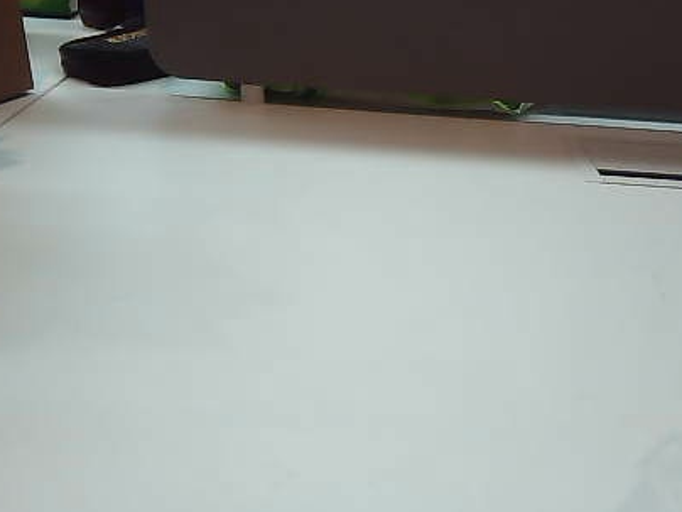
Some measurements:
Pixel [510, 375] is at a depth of 0.392 meters.
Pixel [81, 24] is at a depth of 1.036 meters.
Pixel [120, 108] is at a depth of 0.741 meters.
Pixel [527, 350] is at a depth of 0.414 meters.
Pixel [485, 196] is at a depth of 0.600 meters.
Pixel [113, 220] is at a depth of 0.529 meters.
